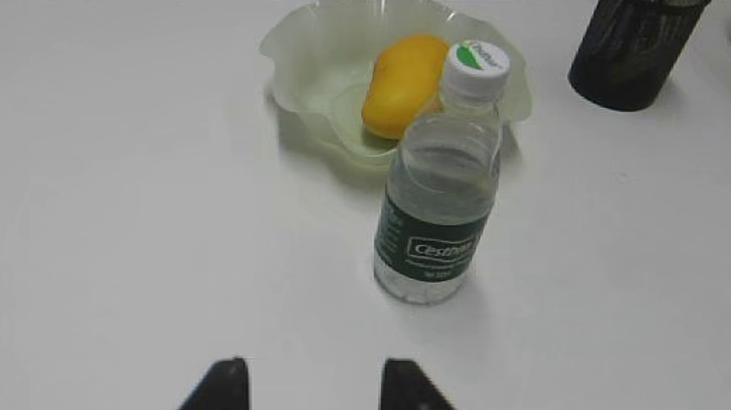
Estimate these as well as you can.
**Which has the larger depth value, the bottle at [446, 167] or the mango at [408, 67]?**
the mango

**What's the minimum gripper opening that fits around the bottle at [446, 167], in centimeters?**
around 6 centimeters

